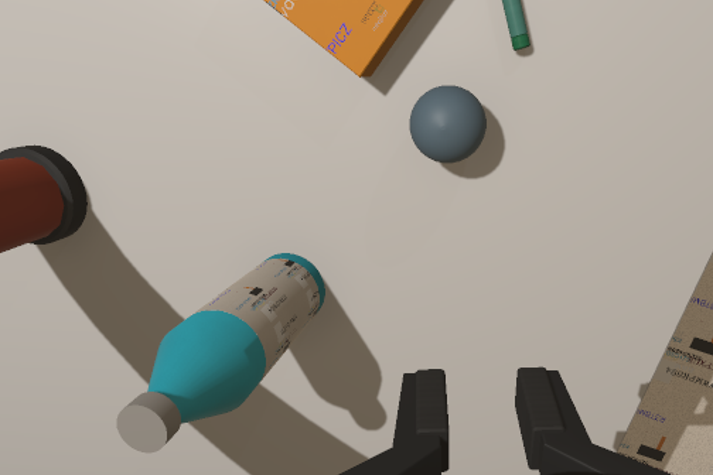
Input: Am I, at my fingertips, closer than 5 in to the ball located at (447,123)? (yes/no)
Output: No
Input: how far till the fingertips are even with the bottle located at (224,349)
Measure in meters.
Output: 0.16 m
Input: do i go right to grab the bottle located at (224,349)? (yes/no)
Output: No
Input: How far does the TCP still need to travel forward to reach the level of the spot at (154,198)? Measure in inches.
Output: 13 in
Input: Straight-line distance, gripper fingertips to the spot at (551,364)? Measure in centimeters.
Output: 35 cm
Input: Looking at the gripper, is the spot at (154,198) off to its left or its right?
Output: Left
